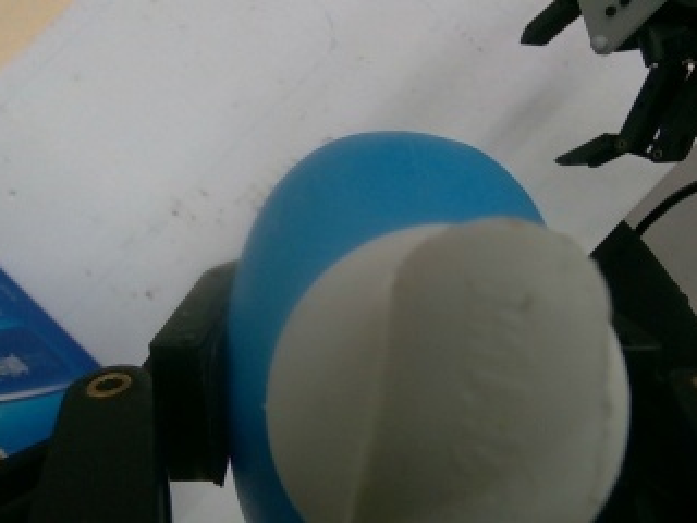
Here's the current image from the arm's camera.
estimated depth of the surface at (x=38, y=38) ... 0.428 metres
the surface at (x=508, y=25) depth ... 0.450 metres
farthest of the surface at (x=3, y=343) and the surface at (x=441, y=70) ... the surface at (x=441, y=70)
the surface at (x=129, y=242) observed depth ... 0.422 metres
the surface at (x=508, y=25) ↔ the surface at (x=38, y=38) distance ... 0.441 metres
